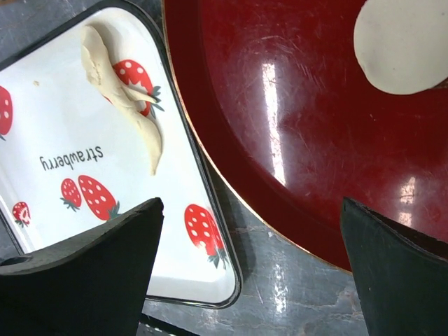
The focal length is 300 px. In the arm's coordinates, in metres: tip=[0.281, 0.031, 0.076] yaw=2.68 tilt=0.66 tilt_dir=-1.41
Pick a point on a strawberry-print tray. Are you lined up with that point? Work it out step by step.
Strawberry-print tray: at (53, 145)
Going straight down, the gripper lands at: (293, 161)
Error right in the picture ~ -0.261 m
Error up in the picture ~ -0.019 m (measured parallel to the ground, though from here the point appears above the landing spot)
Picture right, in the arm's axes = (cos(yaw), sin(yaw)) = (cos(2.68), sin(2.68)) = (-0.895, 0.445)
Picture up, in the arm's axes = (-sin(yaw), cos(yaw)) = (-0.445, -0.895)
Move = error right * picture right + error up * picture up = -0.261 * (-0.895, 0.445) + (-0.019) * (-0.445, -0.895) = (0.242, -0.099) m
Target = tip + move = (0.281, 0.031) + (0.242, -0.099) = (0.523, -0.068) m
Distance to move = sqrt(0.242**2 + (-0.099)**2) = 0.261 m
Lined up (within 0.02 m)? 0.261 >= 0.02, so no
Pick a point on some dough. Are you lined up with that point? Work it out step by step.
Dough: at (410, 31)
Going straight down, the gripper lands at: (293, 161)
Error right in the picture ~ 0.060 m
Error up in the picture ~ 0.080 m
Picture right, in the arm's axes = (cos(yaw), sin(yaw)) = (cos(2.68), sin(2.68)) = (-0.895, 0.445)
Picture up, in the arm's axes = (-sin(yaw), cos(yaw)) = (-0.445, -0.895)
Move = error right * picture right + error up * picture up = 0.060 * (-0.895, 0.445) + 0.080 * (-0.445, -0.895) = (-0.089, -0.045) m
Target = tip + move = (0.281, 0.031) + (-0.089, -0.045) = (0.192, -0.014) m
Distance to move = sqrt((-0.089)**2 + (-0.045)**2) = 0.100 m
Lined up (within 0.02 m)? 0.100 >= 0.02, so no
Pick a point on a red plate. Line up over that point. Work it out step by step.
Red plate: at (437, 154)
Going straight down, the gripper lands at: (293, 161)
Error right in the picture ~ 0.084 m
Error up in the picture ~ 0.016 m
Picture right, in the arm's axes = (cos(yaw), sin(yaw)) = (cos(2.68), sin(2.68)) = (-0.895, 0.445)
Picture up, in the arm's axes = (-sin(yaw), cos(yaw)) = (-0.445, -0.895)
Move = error right * picture right + error up * picture up = 0.084 * (-0.895, 0.445) + 0.016 * (-0.445, -0.895) = (-0.082, 0.023) m
Target = tip + move = (0.281, 0.031) + (-0.082, 0.023) = (0.199, 0.054) m
Distance to move = sqrt((-0.082)**2 + 0.023**2) = 0.085 m
Lined up already (within 0.02 m)? 0.085 >= 0.02, so no
